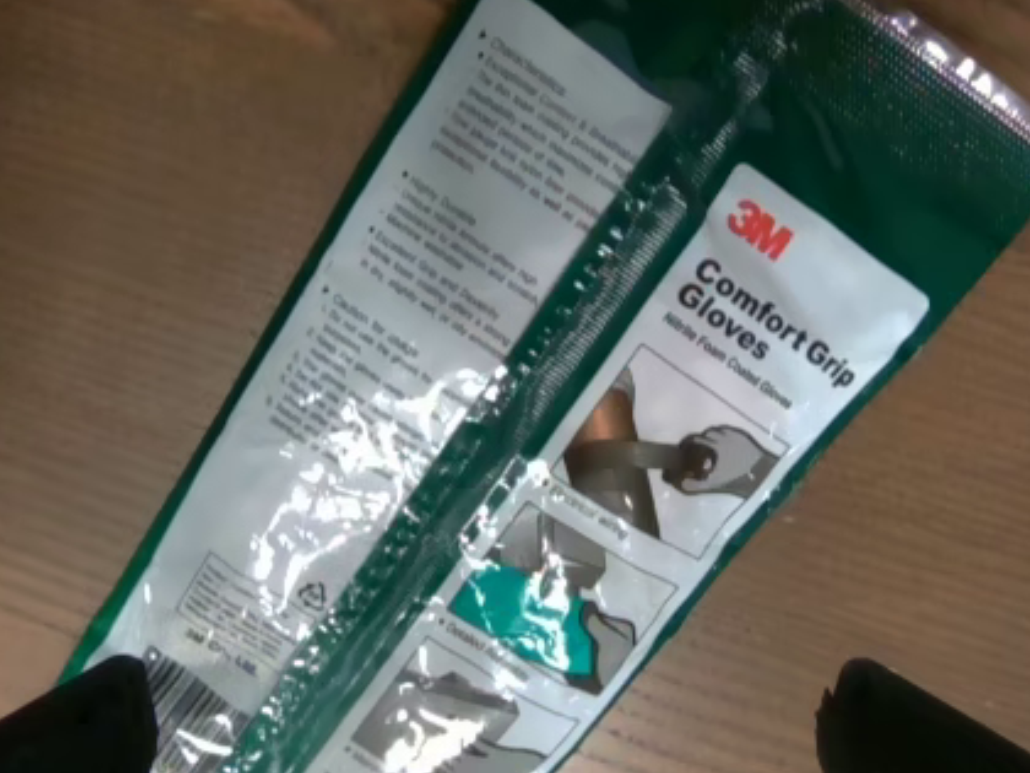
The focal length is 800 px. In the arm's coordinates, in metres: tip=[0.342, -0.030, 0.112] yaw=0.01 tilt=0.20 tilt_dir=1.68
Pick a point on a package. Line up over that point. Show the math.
Package: pixel (702, 177)
Spot straight below the gripper: (487, 435)
Gap right in the image ≈ 0.051 m
Gap up in the image ≈ 0.064 m
Image right, in the arm's axes = (cos(yaw), sin(yaw)) = (cos(0.01), sin(0.01)) = (1.000, 0.010)
Image up, in the arm's axes = (-sin(yaw), cos(yaw)) = (-0.010, 1.000)
Move = gap right · image right + gap up · image up = 0.051 · (1.000, 0.010) + 0.064 · (-0.010, 1.000) = (0.050, 0.065) m
Goal = tip + move = (0.342, -0.030) + (0.050, 0.065) = (0.392, 0.035) m
Distance to move = √(0.050² + 0.065²) = 0.082 m
Lined up before moving (within 0.02 m)? 0.082 ≥ 0.02, so no
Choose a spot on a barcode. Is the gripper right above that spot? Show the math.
Barcode: pixel (199, 722)
Spot straight below the gripper: (487, 435)
Gap right in the image ≈ -0.087 m
Gap up in the image ≈ -0.094 m
Image right, in the arm's axes = (cos(yaw), sin(yaw)) = (cos(0.01), sin(0.01)) = (1.000, 0.010)
Image up, in the arm's axes = (-sin(yaw), cos(yaw)) = (-0.010, 1.000)
Move = gap right · image right + gap up · image up = -0.087 · (1.000, 0.010) + (-0.094) · (-0.010, 1.000) = (-0.086, -0.095) m
Goal = tip + move = (0.342, -0.030) + (-0.086, -0.095) = (0.256, -0.125) m
Distance to move = √((-0.086)² + (-0.095)²) = 0.128 m
Lined up (within 0.02 m)? 0.128 ≥ 0.02, so no
